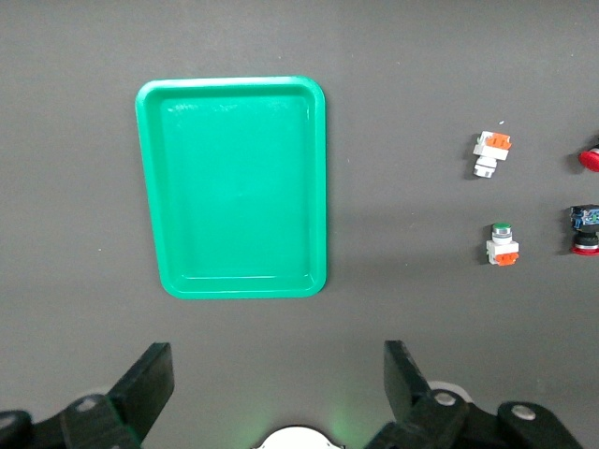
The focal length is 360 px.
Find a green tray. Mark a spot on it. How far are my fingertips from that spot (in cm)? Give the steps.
Where the fingertips would meet: pixel (279, 365), depth ≈ 16.4 cm
Green tray: pixel (232, 188), depth ≈ 56.2 cm
Ahead = object depth − fingertip depth = 56.2 − 16.4 = 39.8 cm
Right of the fingertips ≈ -9.8 cm
Down from the fingertips ≈ -12.4 cm
Distance = √(ahead² + right² + down²) = √(39.8² + (-9.8)² + (-12.4)²) = 42.8 cm
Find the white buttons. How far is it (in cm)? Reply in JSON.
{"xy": [492, 152], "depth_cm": 52.0}
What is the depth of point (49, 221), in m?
0.580
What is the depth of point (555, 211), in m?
0.571
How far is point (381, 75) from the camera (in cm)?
51.6
